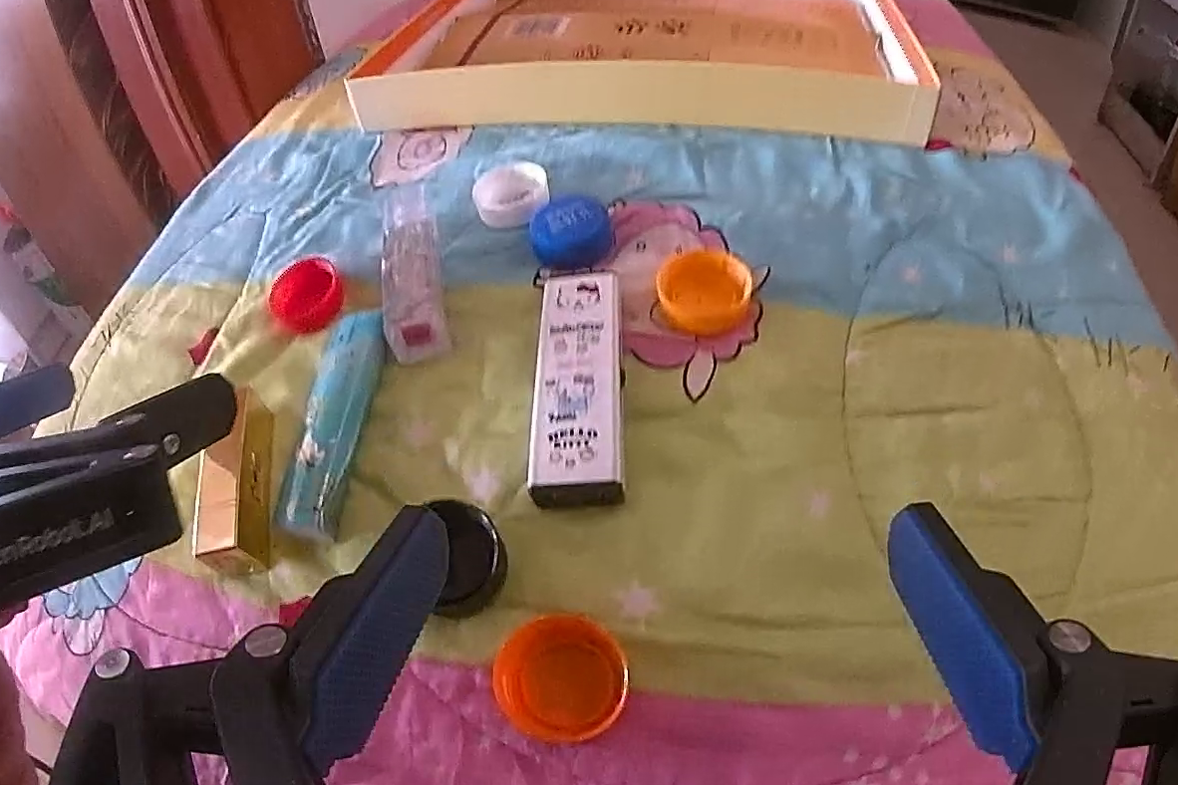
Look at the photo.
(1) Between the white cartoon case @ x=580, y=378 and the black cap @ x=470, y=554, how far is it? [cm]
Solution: roughly 5.9cm
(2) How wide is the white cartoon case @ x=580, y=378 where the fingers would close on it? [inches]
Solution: Approximately 1.0in.
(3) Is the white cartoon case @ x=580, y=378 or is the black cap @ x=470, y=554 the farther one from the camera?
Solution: Probably the white cartoon case.
